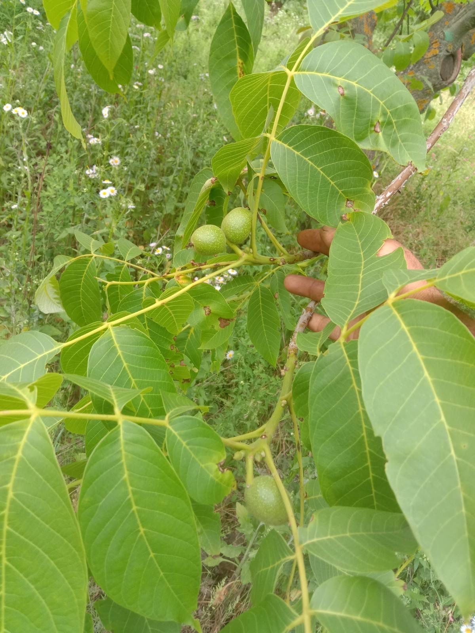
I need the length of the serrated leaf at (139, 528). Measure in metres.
0.101 m, roughly.

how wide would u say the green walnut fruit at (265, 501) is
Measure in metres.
Probably around 0.024 m.

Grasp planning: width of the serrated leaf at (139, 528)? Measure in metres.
I'd put it at 0.057 m.

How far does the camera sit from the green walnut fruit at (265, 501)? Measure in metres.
That's 0.387 m.

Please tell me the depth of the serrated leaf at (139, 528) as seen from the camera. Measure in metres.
0.291 m from the camera.

